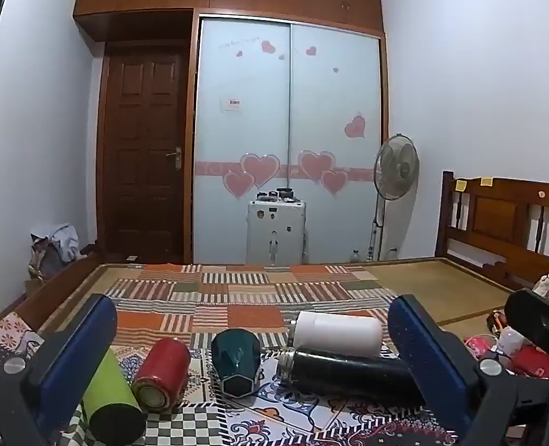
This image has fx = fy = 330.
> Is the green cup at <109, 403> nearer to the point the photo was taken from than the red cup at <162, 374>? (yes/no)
Yes.
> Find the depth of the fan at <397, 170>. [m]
I'd say 1.978 m.
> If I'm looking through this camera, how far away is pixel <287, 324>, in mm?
It's roughly 1017 mm from the lens.
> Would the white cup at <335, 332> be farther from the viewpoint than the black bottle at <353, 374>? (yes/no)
Yes.
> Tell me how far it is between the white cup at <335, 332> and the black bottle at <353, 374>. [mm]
Roughly 84 mm in a straight line.
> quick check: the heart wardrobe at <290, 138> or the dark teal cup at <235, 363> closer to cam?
Closer: the dark teal cup
